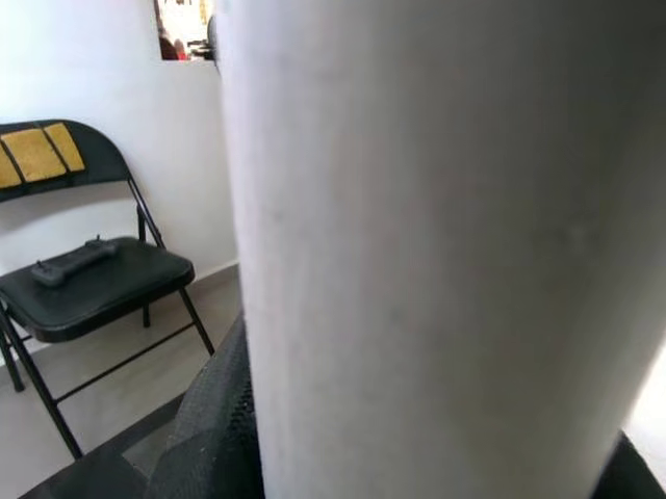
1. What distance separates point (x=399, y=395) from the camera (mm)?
60 mm
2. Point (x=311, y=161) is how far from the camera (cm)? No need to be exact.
5 cm
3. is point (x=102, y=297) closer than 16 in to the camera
no
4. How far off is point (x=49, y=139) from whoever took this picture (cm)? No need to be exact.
99 cm
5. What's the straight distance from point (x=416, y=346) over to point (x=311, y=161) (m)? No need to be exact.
0.03 m
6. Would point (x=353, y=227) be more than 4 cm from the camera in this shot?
yes
